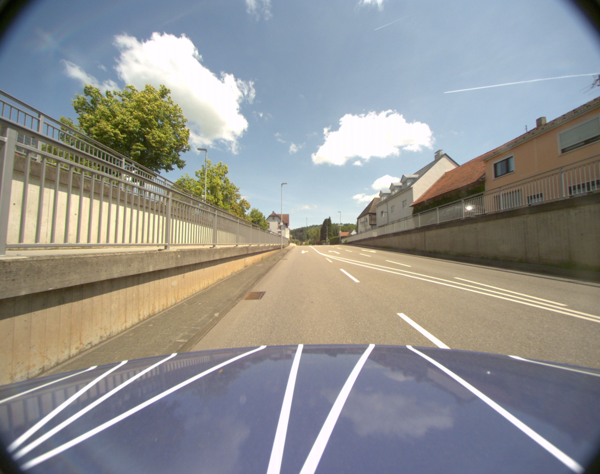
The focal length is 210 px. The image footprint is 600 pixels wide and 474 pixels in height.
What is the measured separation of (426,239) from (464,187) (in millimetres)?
9157

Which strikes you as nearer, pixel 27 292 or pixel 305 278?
pixel 27 292

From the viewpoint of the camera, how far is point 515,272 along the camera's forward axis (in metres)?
8.65

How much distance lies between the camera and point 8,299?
1891 mm

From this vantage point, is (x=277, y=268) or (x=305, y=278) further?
(x=277, y=268)

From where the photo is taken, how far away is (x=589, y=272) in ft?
23.5

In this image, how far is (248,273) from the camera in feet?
30.4

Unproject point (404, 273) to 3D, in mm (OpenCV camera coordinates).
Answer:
(4485, 1497, 9142)

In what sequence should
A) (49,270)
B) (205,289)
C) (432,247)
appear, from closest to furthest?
(49,270) < (205,289) < (432,247)

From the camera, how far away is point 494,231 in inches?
423

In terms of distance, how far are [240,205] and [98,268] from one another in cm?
3508

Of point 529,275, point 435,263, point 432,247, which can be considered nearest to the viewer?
point 529,275

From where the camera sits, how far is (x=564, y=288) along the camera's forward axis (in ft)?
19.9

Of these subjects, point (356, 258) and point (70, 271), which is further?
point (356, 258)

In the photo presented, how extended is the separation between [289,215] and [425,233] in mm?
57411

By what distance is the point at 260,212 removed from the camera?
50.9 meters

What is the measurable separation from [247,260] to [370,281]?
597 centimetres

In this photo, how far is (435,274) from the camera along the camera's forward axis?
8.80m

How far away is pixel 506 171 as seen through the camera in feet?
57.4

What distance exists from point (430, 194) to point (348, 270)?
2421 centimetres

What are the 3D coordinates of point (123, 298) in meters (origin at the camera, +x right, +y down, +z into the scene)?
(-2.73, 0.91, 3.22)

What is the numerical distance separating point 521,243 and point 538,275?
234 centimetres

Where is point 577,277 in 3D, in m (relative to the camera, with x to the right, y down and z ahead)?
(9.15, 1.25, 6.99)
